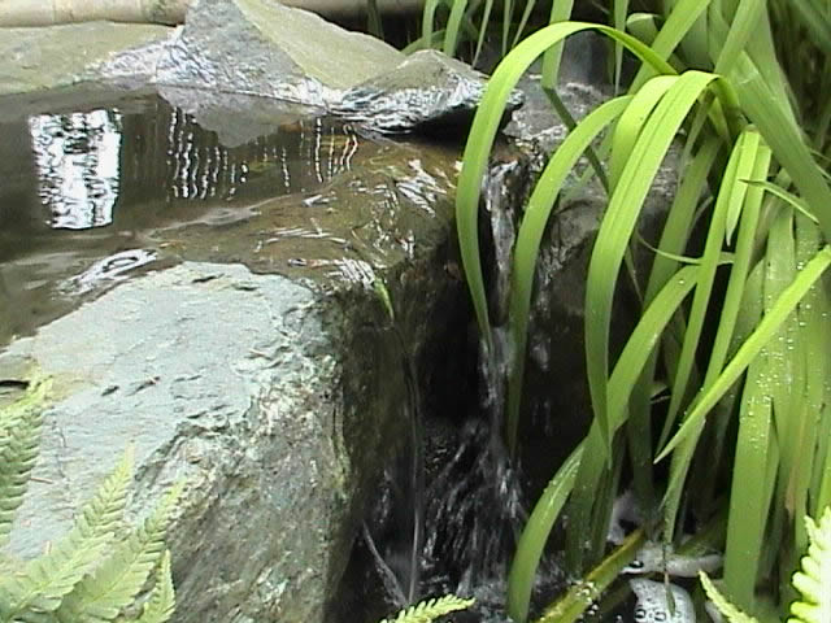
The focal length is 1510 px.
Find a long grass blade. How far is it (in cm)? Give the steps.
Pixel: (625, 227)
Edge pixels: (607, 443), (679, 77)
Size in the image = √((679 − 607)² + (443 − 77)²) = 373 px
True size ≈ 26.6 cm
Distance from the camera = focal length × true size / size in the image = 1510 × 26.6 / 373 = 107.7 cm
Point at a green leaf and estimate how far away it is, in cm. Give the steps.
Pixel: (535, 238)
Edge pixels: (512, 453), (600, 105)
Size in the image = √((600 − 512)² + (453 − 105)²) = 359 px
True size ≈ 27.4 cm
Distance from the camera = focal length × true size / size in the image = 1510 × 27.4 / 359 = 115.2 cm
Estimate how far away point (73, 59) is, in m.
1.70
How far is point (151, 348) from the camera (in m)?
0.94
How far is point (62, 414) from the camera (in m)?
0.88
